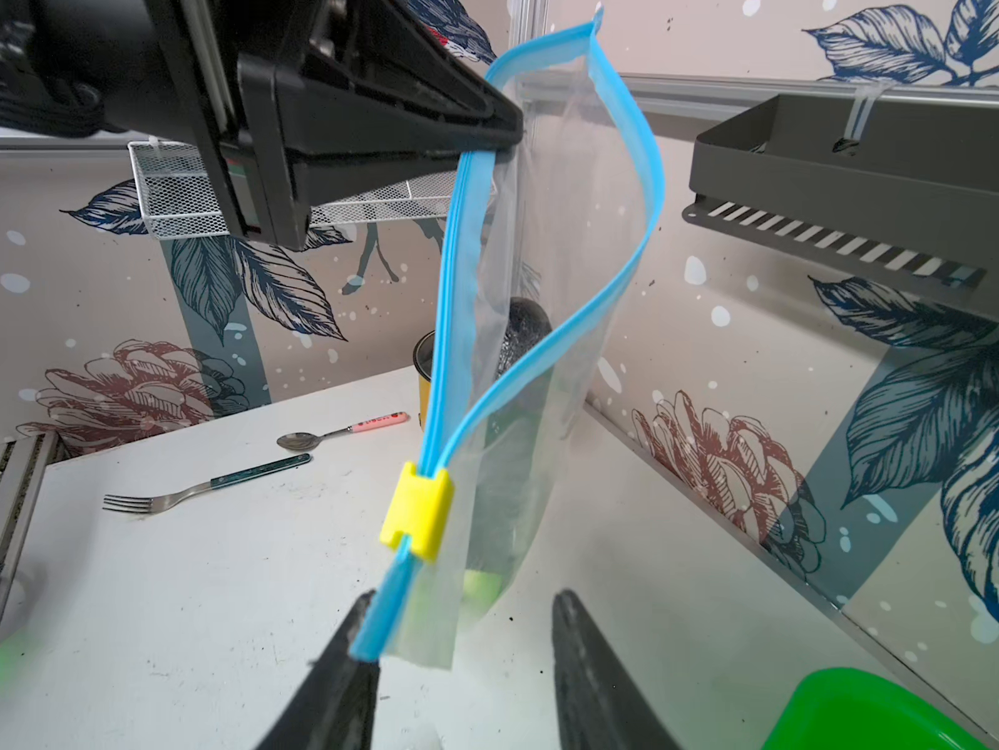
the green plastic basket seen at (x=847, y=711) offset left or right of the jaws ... Right 10 in.
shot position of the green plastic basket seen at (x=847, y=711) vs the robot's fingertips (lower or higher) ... Lower.
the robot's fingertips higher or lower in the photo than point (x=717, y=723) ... Higher.
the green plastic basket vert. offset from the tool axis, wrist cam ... Down 10 in.
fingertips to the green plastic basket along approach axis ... 4 in.
